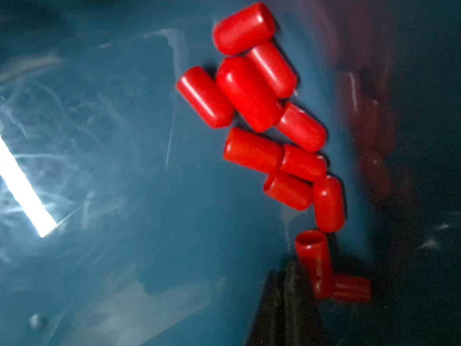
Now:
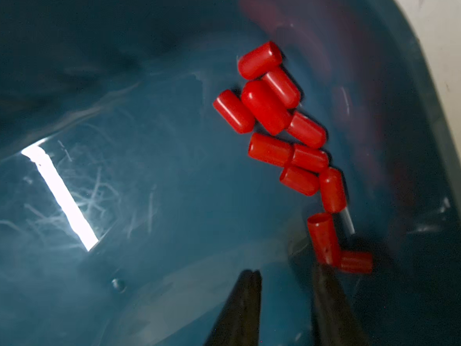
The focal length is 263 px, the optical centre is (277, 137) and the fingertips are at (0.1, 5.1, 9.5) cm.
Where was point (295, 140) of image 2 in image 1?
[286, 139]
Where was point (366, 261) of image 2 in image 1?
[362, 287]
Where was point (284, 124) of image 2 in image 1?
[272, 119]
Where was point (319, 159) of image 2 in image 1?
[315, 166]
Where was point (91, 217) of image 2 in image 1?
out of view
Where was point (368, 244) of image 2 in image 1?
[365, 266]
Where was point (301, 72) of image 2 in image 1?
[299, 49]
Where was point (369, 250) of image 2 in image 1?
[367, 273]
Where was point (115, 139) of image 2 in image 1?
[31, 126]
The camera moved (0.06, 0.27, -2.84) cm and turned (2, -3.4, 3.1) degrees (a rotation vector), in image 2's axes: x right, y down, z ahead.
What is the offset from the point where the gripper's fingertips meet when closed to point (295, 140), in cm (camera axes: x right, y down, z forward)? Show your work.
Same point in image 1: (286, 139)
Lens distortion: small
Without the rotation = (286, 139) rotated by (-2, 3.4, -3.1) degrees = (302, 147)
Shift in x = 302 - 295 = 7 px, too small to triangulate
Estimated depth ≈ 12.1 cm
Right of the camera = (x - centre x) * depth / focal length = (295 - 277) * 12.1 / 263 = 0.8 cm
Down from the camera = (y - centre y) * depth / focal length = (140 - 137) * 12.1 / 263 = 0.1 cm
From the fingertips = (right, down, depth) - fingertips = (0.8, 0.1, 12.1) - (0.1, 5.1, 9.5) = (0.7, -5.0, 2.6) cm
Is that point where the fingertips would close? no
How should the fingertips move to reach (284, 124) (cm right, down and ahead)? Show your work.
Same point in image 1: (272, 119)
Lens distortion: small
Without the rotation = (272, 119) rotated by (-2, 3.4, -3.1) degrees = (287, 128)
Shift in y = 128 - 124 = 4 px, too small to triangulate
Estimated depth ≈ 11.4 cm
Right of the camera = (x - centre x) * depth / focal length = (284 - 277) * 11.4 / 263 = 0.3 cm
Down from the camera = (y - centre y) * depth / focal length = (124 - 137) * 11.4 / 263 = -0.6 cm
From the fingertips = (right, down, depth) - fingertips = (0.3, -0.6, 11.4) - (0.1, 5.1, 9.5) = (0.2, -5.7, 1.9) cm
Is that point where the fingertips would close? no
